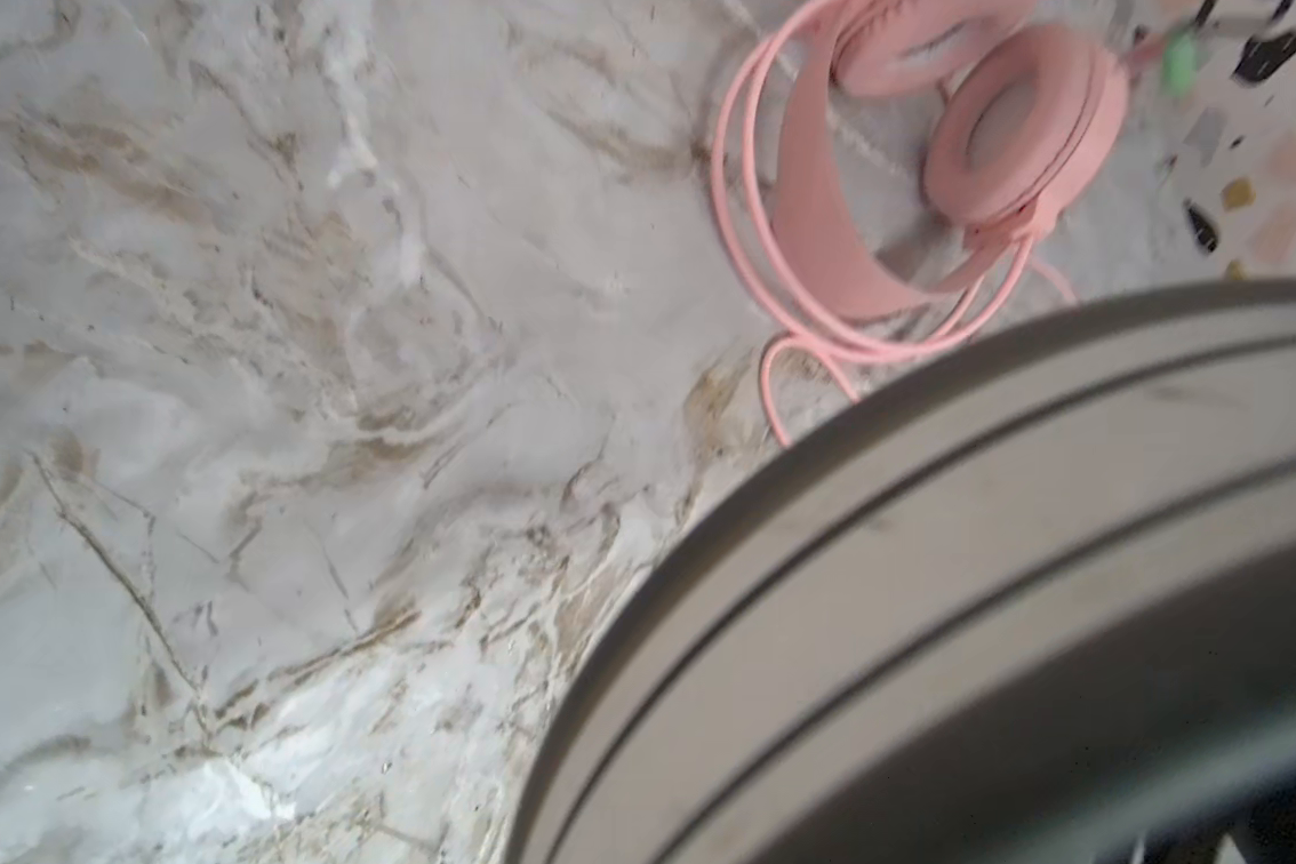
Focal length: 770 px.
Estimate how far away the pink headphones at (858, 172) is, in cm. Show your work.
True size ≈ 20.7 cm
Edges: (724, 239), (1107, 50)
Apparent size = √((1107 - 724)² + (239 - 50)²) = 427 px
Depth = focal length · true size / apparent size = 770 · 20.7 / 427 = 37.3 cm
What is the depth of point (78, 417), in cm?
26.3
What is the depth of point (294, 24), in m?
0.318
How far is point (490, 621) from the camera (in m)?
0.312
